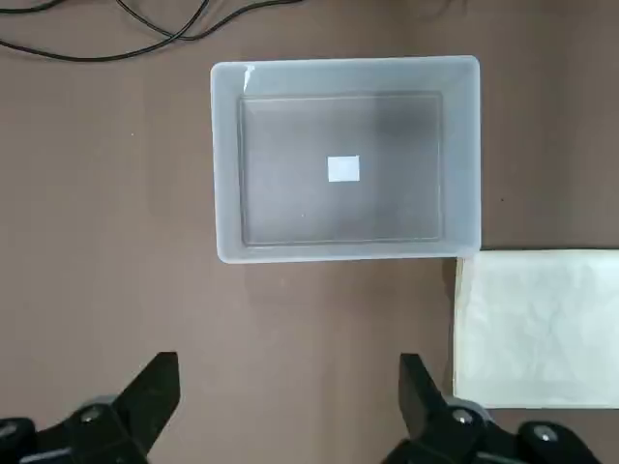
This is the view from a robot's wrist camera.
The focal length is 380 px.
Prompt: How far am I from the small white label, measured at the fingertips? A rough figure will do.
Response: about 429 mm

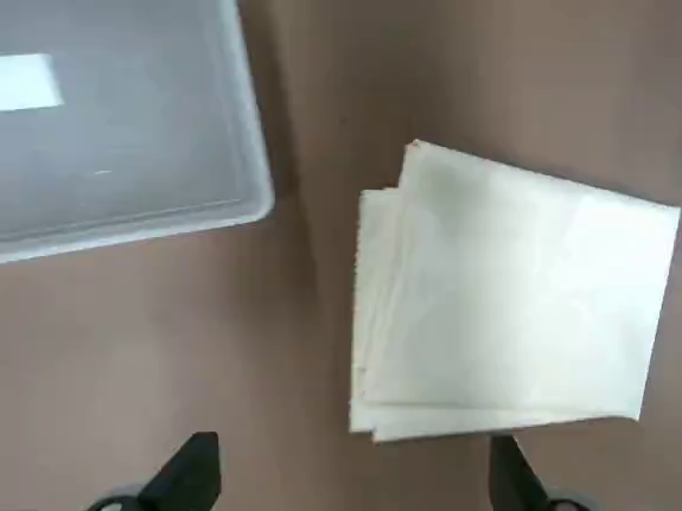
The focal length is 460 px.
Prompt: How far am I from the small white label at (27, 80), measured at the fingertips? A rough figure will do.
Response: about 373 mm

